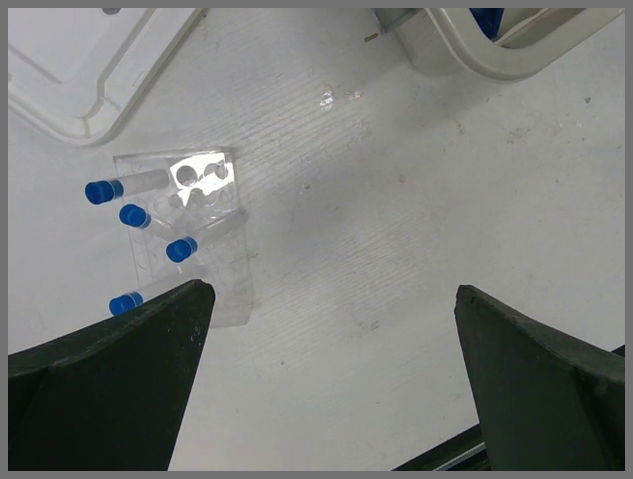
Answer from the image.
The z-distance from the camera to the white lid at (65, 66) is 12.3 inches.
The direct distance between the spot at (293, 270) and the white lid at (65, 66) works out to 8.8 inches.
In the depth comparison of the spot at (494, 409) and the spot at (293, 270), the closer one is the spot at (494, 409).
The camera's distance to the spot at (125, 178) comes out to 13.0 inches.
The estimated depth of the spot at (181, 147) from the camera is 12.9 inches.
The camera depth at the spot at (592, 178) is 13.3 inches.
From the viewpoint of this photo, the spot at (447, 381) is 14.6 inches away.
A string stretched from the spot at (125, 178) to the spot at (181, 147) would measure 1.9 inches.
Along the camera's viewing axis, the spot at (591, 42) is 12.5 inches out.
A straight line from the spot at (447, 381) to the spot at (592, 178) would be 8.6 inches long.
